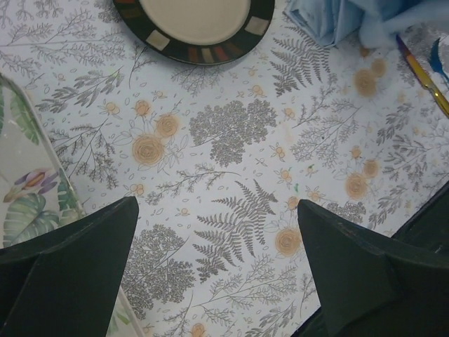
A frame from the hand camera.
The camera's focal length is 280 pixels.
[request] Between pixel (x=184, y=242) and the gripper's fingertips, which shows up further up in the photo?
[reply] the gripper's fingertips
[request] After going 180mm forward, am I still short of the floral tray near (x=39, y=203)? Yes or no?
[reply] no
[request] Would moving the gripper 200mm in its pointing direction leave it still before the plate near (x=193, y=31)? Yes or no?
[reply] yes
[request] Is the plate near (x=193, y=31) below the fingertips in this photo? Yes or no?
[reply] no
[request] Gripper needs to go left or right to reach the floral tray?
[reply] left
